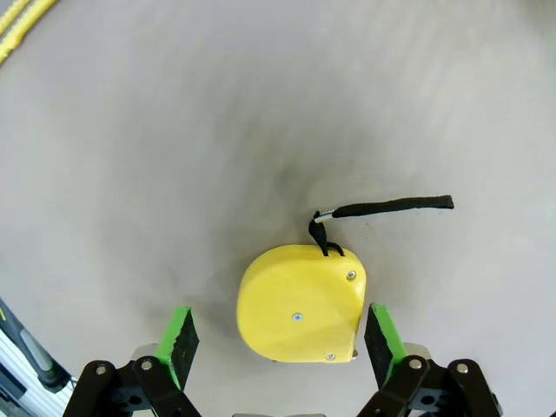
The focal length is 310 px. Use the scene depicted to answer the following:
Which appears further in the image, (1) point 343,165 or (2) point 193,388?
(2) point 193,388

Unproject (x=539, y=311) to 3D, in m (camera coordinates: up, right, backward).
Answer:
(-0.071, 0.199, -0.171)

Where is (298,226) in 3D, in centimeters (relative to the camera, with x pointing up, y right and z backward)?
(-0.4, 0.9, -14.4)

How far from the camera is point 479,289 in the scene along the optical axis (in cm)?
16.0

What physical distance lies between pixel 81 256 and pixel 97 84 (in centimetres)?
9.0

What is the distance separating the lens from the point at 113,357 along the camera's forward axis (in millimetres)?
170

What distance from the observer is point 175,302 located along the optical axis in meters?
0.156

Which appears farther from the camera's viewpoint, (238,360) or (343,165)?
(238,360)

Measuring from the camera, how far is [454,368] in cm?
8.3

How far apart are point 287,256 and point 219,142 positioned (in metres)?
0.057

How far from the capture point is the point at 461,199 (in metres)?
0.141

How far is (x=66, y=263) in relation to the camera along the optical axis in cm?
14.8

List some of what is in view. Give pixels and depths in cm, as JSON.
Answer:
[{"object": "tape measure", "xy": [300, 302], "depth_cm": 13.1}]

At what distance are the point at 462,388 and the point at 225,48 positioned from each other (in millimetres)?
152

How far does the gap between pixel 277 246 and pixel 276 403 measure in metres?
0.116

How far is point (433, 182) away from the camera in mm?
138

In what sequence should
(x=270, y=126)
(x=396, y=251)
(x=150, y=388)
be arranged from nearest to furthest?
(x=150, y=388)
(x=270, y=126)
(x=396, y=251)

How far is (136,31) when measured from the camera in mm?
113
